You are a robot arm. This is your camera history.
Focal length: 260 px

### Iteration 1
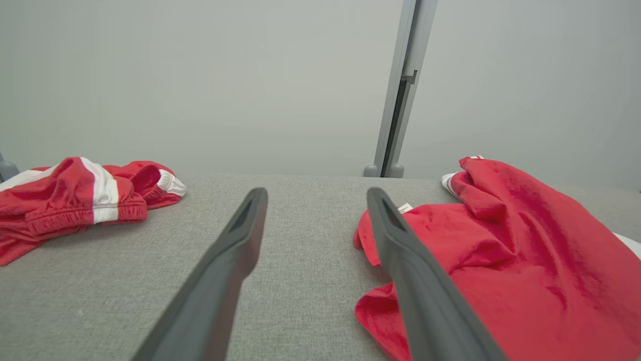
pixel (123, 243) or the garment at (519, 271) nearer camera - The garment at (519, 271).
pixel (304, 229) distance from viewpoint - 28.8 cm.

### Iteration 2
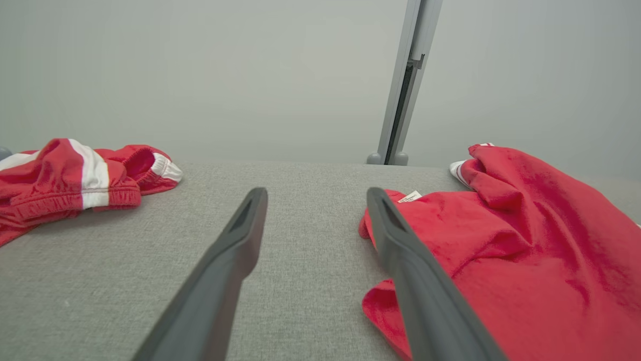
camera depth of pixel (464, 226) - 22.7 cm.
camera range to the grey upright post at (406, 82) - 68.4 cm.
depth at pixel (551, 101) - 70.0 cm.
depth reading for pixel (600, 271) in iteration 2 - 19.3 cm.

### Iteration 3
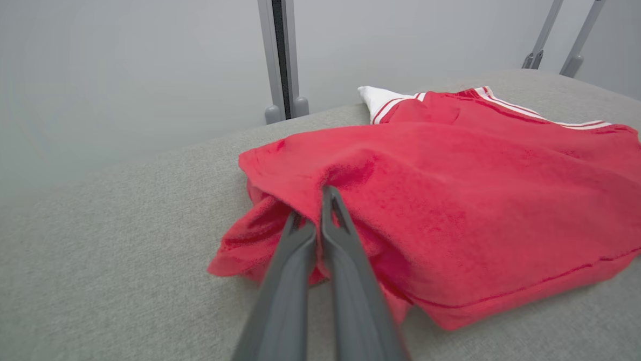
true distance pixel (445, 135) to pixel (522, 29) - 104.3 cm.
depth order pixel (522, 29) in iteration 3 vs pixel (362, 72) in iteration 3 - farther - Pixel (522, 29) in iteration 3.
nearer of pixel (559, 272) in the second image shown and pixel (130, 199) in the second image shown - Pixel (559, 272) in the second image shown.
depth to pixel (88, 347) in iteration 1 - 16.4 cm.
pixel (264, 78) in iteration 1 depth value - 63.4 cm.
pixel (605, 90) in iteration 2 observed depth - 69.1 cm.
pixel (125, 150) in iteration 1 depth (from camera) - 66.7 cm.
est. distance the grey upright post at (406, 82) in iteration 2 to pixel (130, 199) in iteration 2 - 65.4 cm.
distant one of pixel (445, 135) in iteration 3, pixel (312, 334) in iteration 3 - Pixel (445, 135) in iteration 3.
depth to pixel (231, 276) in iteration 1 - 7.0 cm.
